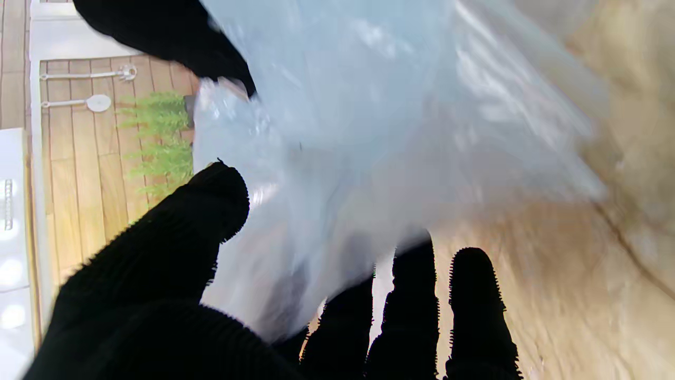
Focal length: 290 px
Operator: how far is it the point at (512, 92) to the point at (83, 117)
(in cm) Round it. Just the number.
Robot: 53
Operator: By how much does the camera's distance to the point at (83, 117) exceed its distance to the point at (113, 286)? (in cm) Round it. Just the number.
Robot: 36
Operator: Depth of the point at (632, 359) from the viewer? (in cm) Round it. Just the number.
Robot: 11
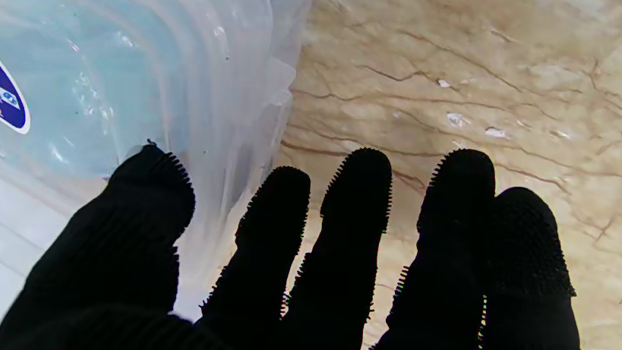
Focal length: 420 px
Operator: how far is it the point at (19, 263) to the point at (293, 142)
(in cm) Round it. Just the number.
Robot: 30
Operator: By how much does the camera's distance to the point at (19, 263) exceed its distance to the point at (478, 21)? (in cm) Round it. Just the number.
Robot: 21
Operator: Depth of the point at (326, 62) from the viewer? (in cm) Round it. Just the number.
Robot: 17
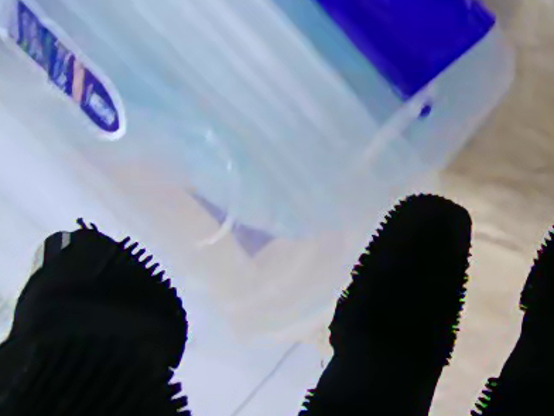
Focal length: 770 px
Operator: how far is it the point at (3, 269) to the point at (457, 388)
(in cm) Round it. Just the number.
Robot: 31
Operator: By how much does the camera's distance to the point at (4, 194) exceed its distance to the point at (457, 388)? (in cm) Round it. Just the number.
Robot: 20
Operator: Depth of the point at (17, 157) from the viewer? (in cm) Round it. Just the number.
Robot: 57
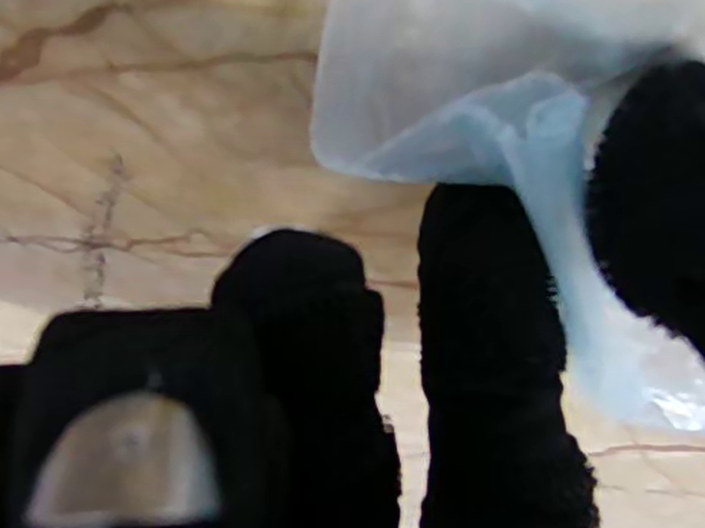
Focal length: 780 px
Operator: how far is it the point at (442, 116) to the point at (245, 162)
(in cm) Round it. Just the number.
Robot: 3
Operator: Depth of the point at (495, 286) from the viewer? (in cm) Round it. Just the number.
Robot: 11
